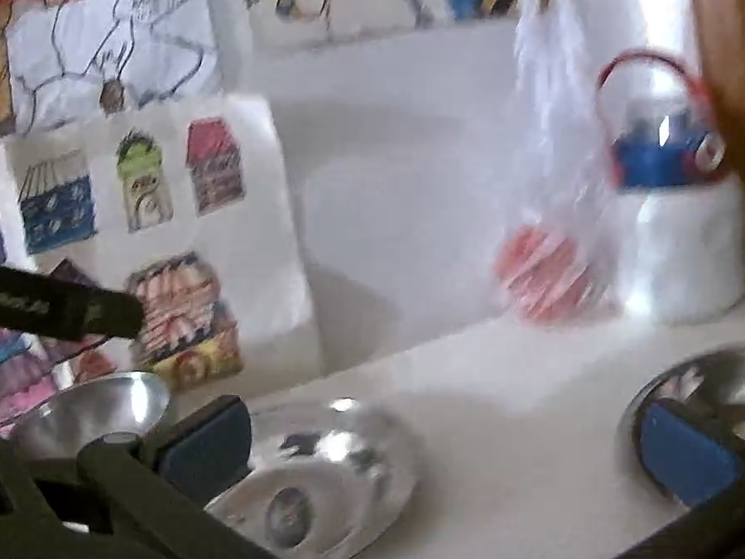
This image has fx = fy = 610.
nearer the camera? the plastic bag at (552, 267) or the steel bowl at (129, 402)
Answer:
The steel bowl.
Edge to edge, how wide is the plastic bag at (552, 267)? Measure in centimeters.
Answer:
I'd estimate 6.5 centimeters.
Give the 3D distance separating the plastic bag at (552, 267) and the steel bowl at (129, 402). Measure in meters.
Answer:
They're about 0.316 meters apart.
